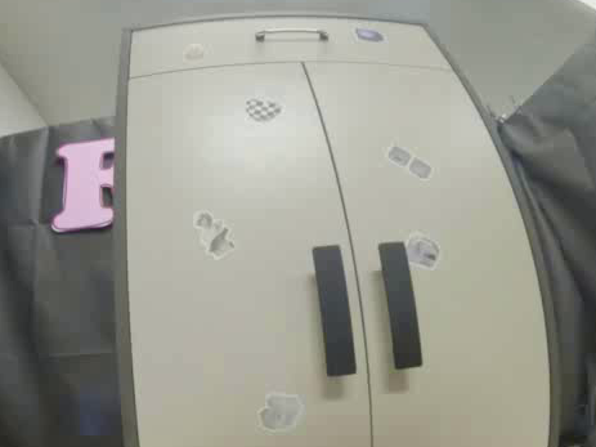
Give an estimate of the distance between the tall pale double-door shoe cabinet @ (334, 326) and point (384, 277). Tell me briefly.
Best guess: 79 mm.
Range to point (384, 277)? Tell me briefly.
Estimated at 422 mm.
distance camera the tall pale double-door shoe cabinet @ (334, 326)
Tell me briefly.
The tall pale double-door shoe cabinet @ (334, 326) sits about 397 mm away.
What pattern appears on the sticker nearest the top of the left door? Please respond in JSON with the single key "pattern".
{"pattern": "checkered"}
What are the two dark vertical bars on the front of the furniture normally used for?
They are handles, normally used for pulling the doors open and pushing them closed.
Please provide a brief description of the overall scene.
A pale cabinet with two closed doors and a narrow panel above them fills most of the view, and several stickers are scattered across its front. Dark fabric hangs on both sides, and a pink letter-shaped decoration is partly visible on the left.
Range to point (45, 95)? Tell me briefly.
That's 2520 mm.
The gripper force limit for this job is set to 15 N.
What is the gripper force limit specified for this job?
The gripper force limit specified for this job is 15 N.
